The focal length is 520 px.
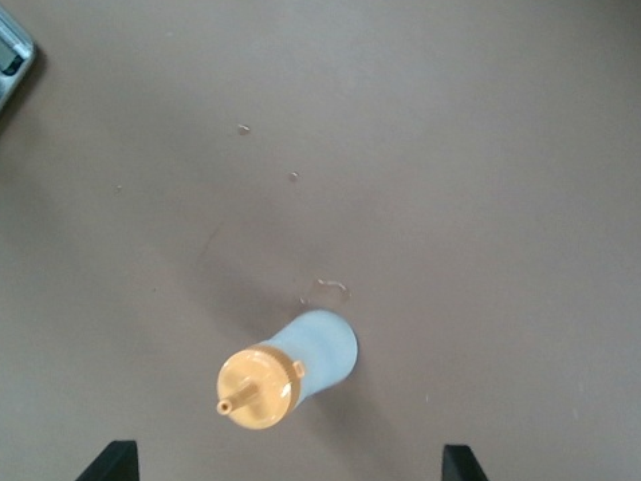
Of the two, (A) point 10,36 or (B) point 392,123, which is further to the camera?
(A) point 10,36

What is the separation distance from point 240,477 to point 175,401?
0.10m

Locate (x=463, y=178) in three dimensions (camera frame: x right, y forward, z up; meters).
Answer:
(0.125, 0.453, 0.053)

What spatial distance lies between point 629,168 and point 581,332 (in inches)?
5.51

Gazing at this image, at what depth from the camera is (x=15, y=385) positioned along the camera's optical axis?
1.943 feet

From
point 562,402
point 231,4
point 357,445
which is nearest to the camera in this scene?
point 562,402

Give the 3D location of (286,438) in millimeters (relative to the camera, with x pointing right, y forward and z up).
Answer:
(-33, 497, -194)

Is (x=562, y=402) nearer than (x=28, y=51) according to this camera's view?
Yes

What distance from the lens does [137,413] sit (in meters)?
0.55

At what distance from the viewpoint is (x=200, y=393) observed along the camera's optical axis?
0.52m

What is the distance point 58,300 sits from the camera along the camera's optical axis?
0.57 metres

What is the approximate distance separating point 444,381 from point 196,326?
0.820 ft

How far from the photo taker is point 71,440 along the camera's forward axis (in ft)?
1.87

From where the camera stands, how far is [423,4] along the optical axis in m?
0.47

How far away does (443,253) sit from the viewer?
45.7cm

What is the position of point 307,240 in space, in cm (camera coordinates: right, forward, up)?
(-1.2, 49.3, 0.0)

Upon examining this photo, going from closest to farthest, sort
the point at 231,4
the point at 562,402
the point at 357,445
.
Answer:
1. the point at 562,402
2. the point at 357,445
3. the point at 231,4

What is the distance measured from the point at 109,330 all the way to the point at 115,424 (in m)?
0.10

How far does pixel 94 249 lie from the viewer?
0.56 m

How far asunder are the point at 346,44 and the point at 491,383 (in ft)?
1.09

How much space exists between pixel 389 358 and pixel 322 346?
9.0cm

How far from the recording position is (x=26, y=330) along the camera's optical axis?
0.59 meters

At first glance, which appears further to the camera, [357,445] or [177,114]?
[177,114]
